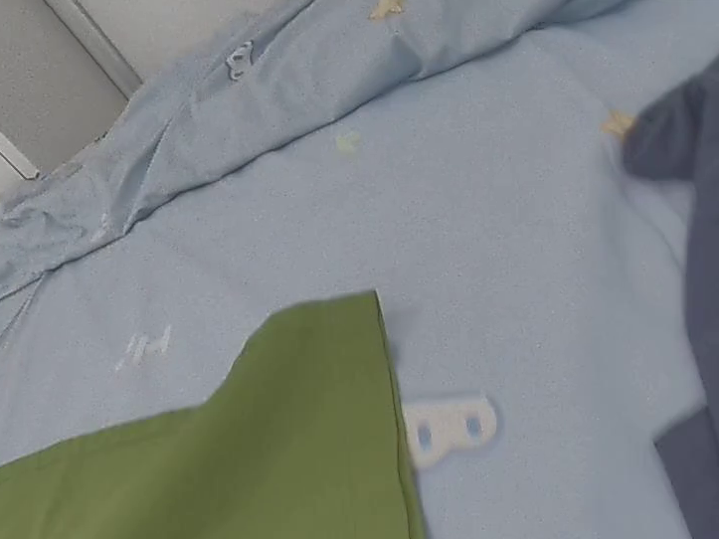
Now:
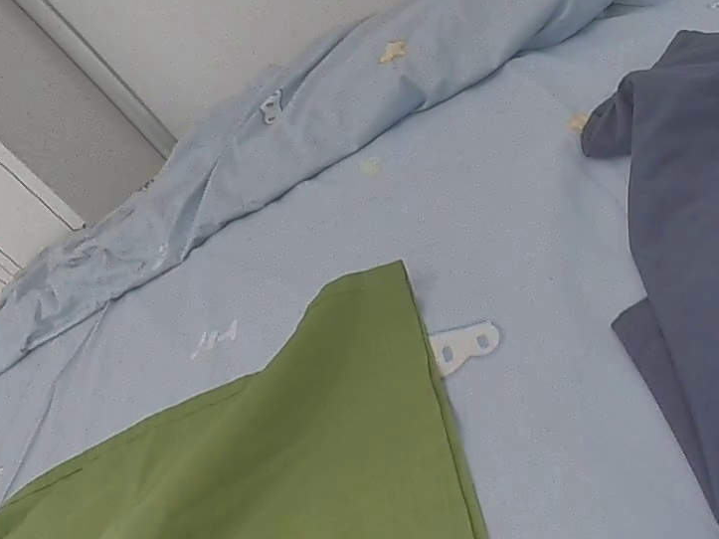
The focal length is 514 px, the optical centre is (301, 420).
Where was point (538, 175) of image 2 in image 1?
[561, 188]
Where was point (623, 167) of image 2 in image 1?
[678, 198]
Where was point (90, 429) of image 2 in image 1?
[6, 435]
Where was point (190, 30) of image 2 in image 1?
out of view
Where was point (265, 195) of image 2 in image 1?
[222, 165]
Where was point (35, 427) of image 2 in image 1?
out of view
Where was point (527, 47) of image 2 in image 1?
[550, 19]
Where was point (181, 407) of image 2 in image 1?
[98, 435]
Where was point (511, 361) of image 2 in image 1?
[511, 466]
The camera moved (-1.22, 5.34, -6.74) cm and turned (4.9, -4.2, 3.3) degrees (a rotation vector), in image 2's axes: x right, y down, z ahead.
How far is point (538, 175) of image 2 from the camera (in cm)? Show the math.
In image 1: (561, 188)
Lens distortion: too large to triangulate
Depth ≈ 29.6 cm
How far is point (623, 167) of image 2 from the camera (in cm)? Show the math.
In image 1: (678, 198)
Lens distortion: too large to triangulate
Depth ≈ 25.2 cm
